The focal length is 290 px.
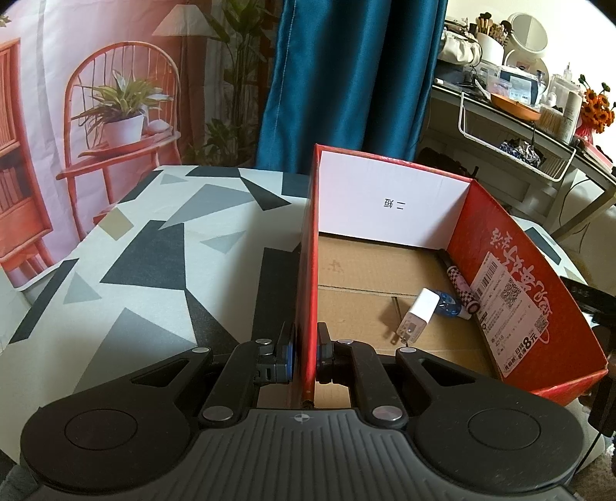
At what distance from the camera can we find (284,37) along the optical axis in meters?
0.391

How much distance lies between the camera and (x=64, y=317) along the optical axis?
232mm

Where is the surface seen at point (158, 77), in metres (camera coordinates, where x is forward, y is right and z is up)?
(0.707, -0.470, 0.594)

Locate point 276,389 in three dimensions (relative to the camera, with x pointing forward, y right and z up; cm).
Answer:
(21.5, -2.2, -10.4)

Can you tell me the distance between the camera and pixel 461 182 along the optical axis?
1.137 ft

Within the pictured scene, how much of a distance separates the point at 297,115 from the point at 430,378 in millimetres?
552

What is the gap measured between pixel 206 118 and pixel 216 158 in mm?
181

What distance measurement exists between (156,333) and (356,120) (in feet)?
1.687

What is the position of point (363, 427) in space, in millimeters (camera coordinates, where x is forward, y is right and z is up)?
(54, 13, -36)

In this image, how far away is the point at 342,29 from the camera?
38.9 cm

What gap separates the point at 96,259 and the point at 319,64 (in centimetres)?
49.2

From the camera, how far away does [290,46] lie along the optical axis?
0.409 meters

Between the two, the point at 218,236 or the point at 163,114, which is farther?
the point at 163,114

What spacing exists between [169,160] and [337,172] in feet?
2.690

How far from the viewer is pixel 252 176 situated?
55.0cm

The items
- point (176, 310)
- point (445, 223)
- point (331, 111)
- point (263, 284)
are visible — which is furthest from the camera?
point (331, 111)

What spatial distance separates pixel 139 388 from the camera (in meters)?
0.061

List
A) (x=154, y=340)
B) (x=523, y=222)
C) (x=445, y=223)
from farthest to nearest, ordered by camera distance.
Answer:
(x=523, y=222)
(x=445, y=223)
(x=154, y=340)

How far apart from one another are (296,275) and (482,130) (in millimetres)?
749

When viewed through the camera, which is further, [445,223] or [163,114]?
[163,114]

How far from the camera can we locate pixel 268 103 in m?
0.481

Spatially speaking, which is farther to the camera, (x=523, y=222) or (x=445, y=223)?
(x=523, y=222)

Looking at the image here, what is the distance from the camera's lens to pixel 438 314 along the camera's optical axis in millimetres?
311
